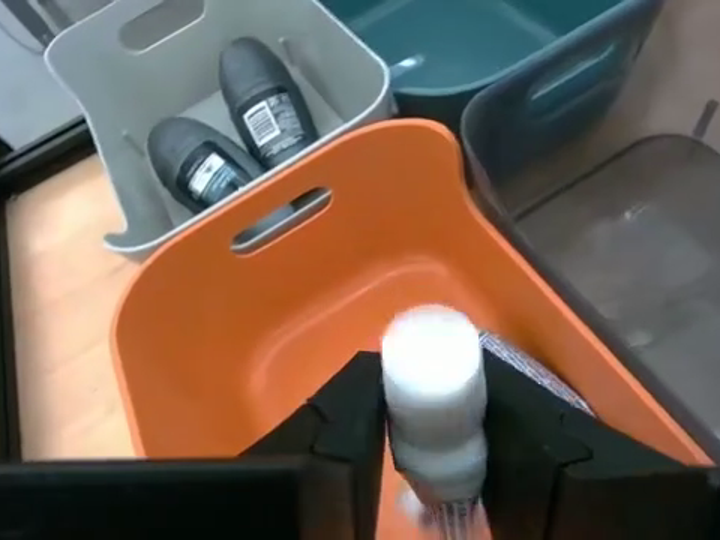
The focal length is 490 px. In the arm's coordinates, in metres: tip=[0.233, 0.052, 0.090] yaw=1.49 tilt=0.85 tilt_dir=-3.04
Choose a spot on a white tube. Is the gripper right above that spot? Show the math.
White tube: pixel (432, 374)
Going straight down, the gripper lands at: (419, 359)
Error right in the image ≈ 0.006 m
Error up in the image ≈ -0.012 m
Image right, in the arm's axes = (cos(yaw), sin(yaw)) = (cos(1.49), sin(1.49)) = (0.081, 0.997)
Image up, in the arm's axes = (-sin(yaw), cos(yaw)) = (-0.997, 0.081)
Move = error right × image right + error up × image up = 0.006 × (0.081, 0.997) + (-0.012) × (-0.997, 0.081) = (0.012, 0.005) m
Goal = tip + move = (0.233, 0.052) + (0.012, 0.005) = (0.245, 0.057) m
Length of the move = √(0.012² + 0.005²) = 0.013 m
Lined up (within 0.02 m)? 0.013 < 0.02, so yes
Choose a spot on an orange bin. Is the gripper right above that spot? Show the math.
Orange bin: pixel (251, 345)
Going straight down, the gripper lands at: (419, 359)
Error right in the image ≈ -0.089 m
Error up in the image ≈ 0.042 m
Image right, in the arm's axes = (cos(yaw), sin(yaw)) = (cos(1.49), sin(1.49)) = (0.081, 0.997)
Image up, in the arm's axes = (-sin(yaw), cos(yaw)) = (-0.997, 0.081)
Move = error right × image right + error up × image up = -0.089 × (0.081, 0.997) + 0.042 × (-0.997, 0.081) = (-0.049, -0.085) m
Goal = tip + move = (0.233, 0.052) + (-0.049, -0.085) = (0.184, -0.033) m
Length of the move = √((-0.049)² + (-0.085)²) = 0.098 m
Lined up (within 0.02 m)? 0.098 ≥ 0.02, so no
